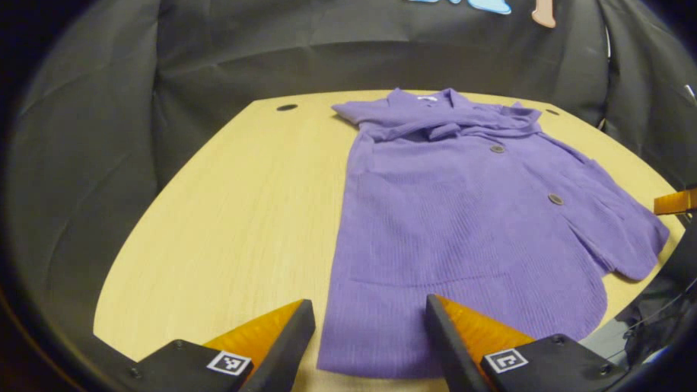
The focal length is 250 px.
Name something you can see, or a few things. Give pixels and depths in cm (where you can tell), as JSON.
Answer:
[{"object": "purple garment", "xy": [469, 233], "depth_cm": 22.6}, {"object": "pale wooden desk", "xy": [224, 216], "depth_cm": 27.8}, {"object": "sleeve", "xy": [629, 224]}]

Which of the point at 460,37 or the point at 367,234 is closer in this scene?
the point at 367,234

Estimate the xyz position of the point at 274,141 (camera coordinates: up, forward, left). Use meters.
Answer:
(0.117, 0.445, 0.145)

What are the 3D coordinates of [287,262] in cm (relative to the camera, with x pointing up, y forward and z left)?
(-7.2, 22.2, 6.0)

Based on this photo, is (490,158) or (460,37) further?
(460,37)

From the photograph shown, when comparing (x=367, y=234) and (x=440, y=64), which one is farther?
(x=440, y=64)

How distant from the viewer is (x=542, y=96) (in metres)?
0.65

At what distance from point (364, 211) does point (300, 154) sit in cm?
18.9

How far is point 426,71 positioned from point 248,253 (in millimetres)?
782

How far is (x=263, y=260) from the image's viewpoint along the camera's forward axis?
22.3cm

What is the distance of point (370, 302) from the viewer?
0.586 feet

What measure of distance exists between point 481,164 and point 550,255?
19.1 centimetres

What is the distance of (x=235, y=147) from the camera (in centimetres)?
44.3

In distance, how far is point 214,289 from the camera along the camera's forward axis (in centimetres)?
19.4

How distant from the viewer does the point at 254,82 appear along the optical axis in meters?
0.71

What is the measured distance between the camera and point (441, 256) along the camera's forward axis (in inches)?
8.21

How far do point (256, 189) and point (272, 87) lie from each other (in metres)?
0.59

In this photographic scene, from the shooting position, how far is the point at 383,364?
0.13m
